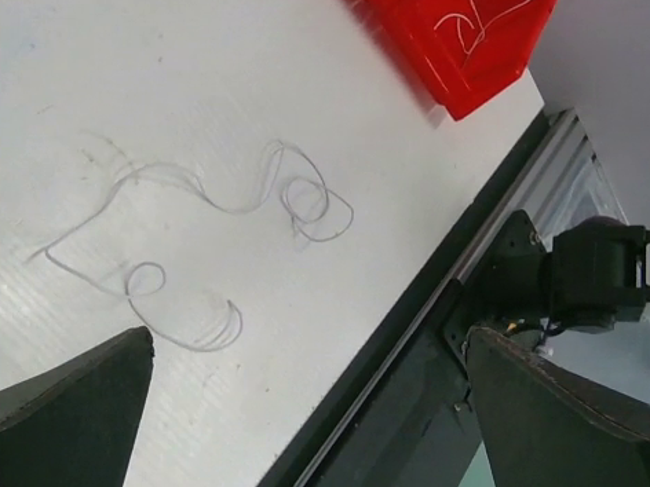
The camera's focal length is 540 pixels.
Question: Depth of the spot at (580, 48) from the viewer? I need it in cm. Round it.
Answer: It's 67cm away.

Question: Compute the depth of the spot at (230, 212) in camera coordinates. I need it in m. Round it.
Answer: It's about 0.37m away.

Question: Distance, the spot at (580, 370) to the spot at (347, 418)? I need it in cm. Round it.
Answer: Close to 36cm.

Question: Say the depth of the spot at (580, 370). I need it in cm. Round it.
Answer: The camera is 64cm from the spot at (580, 370).

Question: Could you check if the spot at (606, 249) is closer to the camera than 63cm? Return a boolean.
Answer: true

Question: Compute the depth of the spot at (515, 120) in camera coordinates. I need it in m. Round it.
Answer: Looks like 0.62m.

